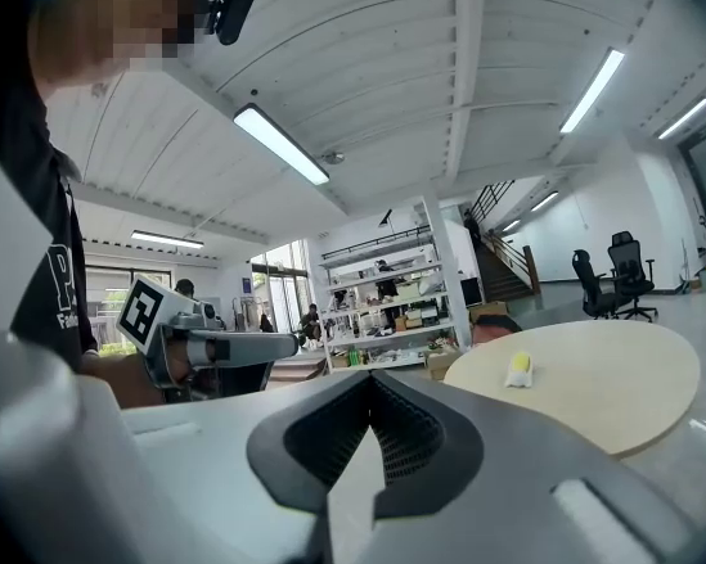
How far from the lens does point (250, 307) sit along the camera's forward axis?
5.243 meters

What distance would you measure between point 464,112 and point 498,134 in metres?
0.998

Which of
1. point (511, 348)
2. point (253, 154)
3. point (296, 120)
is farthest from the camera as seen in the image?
point (253, 154)

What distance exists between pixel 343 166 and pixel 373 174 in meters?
0.501

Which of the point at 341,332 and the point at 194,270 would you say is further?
the point at 194,270

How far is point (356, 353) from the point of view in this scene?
291.5cm

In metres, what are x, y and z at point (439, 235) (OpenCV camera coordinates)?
(1.332, -0.724, 2.805)

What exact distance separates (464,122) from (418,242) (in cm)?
169.3

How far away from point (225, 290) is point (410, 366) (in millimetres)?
5027

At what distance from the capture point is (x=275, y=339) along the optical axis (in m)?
0.183

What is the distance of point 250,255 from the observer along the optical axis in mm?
4474

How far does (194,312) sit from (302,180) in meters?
2.683

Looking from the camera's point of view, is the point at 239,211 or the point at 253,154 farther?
the point at 239,211

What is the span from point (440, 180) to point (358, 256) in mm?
1924

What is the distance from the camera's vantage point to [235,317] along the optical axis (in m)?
4.905

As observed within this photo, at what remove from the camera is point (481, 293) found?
4.039m

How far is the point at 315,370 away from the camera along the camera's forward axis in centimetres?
326.1

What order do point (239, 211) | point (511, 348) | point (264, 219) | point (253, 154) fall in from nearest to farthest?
point (511, 348) → point (253, 154) → point (239, 211) → point (264, 219)

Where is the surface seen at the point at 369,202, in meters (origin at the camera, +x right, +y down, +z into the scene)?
(0.283, -1.425, 3.318)

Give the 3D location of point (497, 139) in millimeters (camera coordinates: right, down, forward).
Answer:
(1968, -2010, 1914)

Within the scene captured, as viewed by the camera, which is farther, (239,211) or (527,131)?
(239,211)

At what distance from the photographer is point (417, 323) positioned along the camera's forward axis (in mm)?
2575

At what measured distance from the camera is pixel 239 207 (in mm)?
2794
